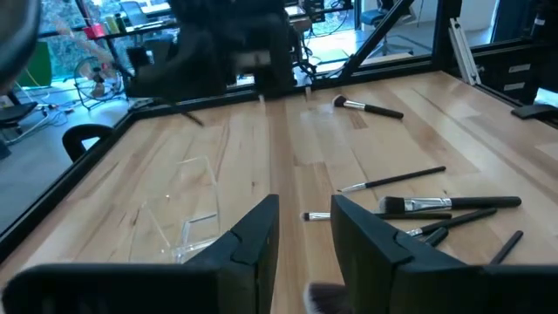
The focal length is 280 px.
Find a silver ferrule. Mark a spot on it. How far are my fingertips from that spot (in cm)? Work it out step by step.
Where the fingertips would meet: pixel (307, 209), depth ≈ 11.0 cm
Silver ferrule: pixel (417, 204), depth ≈ 29.4 cm
Forward = object depth − fingertip depth = 29.4 − 11.0 = 18.4 cm
Right of the fingertips ≈ 13.3 cm
Down from the fingertips ≈ 2.8 cm
Distance = √(forward² + right² + down²) = √(18.4² + 13.3² + 2.8²) = 22.9 cm
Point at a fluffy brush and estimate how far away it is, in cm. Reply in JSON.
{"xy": [326, 296], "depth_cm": 23.4}
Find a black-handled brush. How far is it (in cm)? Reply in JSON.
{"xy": [340, 101], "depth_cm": 54.8}
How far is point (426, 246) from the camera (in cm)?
6.6
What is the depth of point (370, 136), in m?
0.44
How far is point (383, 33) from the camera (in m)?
0.60
